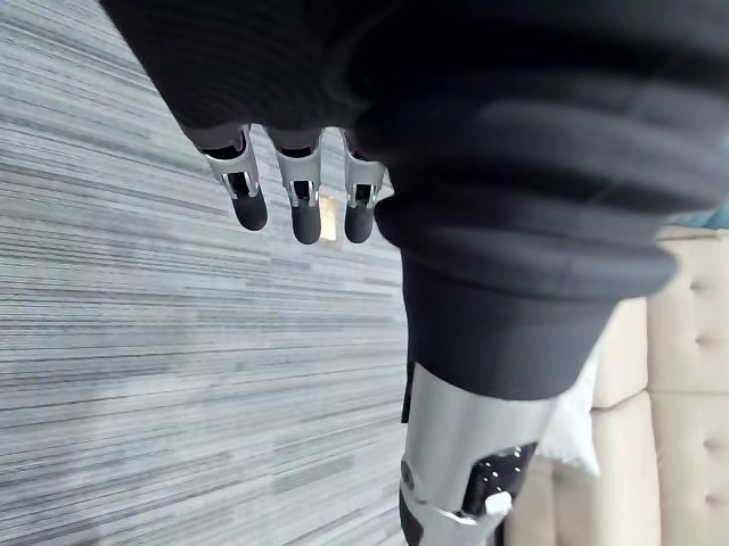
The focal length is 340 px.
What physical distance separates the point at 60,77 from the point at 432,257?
61.5 centimetres

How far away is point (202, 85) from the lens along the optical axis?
0.241ft

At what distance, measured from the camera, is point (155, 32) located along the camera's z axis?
62mm

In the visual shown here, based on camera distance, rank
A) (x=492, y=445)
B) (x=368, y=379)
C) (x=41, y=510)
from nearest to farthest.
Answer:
(x=492, y=445), (x=41, y=510), (x=368, y=379)

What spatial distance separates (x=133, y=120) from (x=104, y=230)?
166 millimetres

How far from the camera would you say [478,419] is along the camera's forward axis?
0.08m

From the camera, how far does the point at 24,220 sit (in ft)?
1.36

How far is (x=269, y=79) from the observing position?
0.07 metres

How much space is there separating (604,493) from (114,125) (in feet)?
4.53

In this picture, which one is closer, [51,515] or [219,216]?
[51,515]

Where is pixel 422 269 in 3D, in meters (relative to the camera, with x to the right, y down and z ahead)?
(0.010, -0.003, 0.071)

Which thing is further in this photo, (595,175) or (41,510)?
(41,510)

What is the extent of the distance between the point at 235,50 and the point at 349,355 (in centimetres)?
73.3

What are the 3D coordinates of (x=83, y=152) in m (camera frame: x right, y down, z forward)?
(-0.381, -0.171, 0.455)

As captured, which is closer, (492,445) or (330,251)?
(492,445)

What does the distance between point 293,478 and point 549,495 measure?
848 millimetres

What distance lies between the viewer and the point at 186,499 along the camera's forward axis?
20.49 inches

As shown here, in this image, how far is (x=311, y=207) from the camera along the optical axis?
0.586 feet

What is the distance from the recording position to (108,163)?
47.4 cm

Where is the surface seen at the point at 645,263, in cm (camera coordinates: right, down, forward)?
(5.0, -0.4, 6.4)

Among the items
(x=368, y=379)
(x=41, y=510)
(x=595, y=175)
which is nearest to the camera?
(x=595, y=175)

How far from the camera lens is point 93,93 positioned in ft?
1.53

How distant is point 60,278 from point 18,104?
8.45 inches
